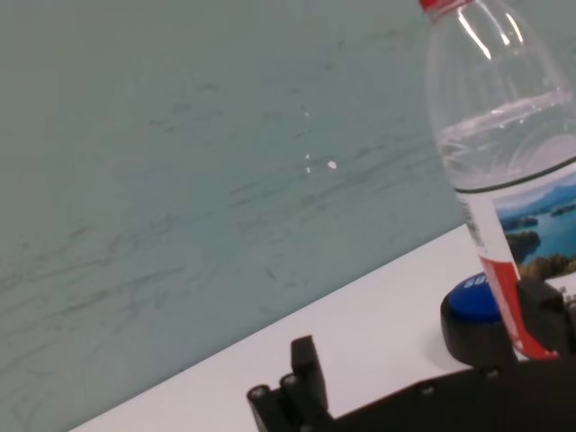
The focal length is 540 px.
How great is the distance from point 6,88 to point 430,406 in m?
0.458

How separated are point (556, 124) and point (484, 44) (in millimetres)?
46

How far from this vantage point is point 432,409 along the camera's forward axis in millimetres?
126

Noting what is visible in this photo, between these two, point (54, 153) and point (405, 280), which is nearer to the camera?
point (54, 153)

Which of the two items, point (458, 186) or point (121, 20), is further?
point (121, 20)

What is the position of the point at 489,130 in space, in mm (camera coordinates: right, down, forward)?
(84, -41, 236)

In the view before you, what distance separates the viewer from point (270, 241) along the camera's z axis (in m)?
0.544

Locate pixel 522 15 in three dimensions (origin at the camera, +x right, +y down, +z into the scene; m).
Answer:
(0.256, -0.236, 0.614)

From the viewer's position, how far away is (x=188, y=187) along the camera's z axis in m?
0.514

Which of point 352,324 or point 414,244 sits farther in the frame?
point 414,244

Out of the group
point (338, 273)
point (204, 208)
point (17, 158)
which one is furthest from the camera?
point (338, 273)

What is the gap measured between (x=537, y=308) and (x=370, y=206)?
388 mm

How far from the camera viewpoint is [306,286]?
56.0 centimetres

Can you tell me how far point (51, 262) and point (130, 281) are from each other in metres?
0.068

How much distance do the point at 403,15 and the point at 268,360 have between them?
37.5 cm

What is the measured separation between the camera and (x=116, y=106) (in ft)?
1.601

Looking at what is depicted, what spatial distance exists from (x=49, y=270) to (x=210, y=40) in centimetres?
25.4

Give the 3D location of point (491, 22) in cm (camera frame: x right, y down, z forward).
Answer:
(8.5, -8.8, 23.7)

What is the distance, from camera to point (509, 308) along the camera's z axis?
0.859ft

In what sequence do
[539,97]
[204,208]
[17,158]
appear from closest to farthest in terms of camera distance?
1. [539,97]
2. [17,158]
3. [204,208]

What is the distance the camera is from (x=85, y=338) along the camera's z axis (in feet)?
1.630

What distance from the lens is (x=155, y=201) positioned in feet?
1.658

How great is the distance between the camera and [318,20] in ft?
1.769
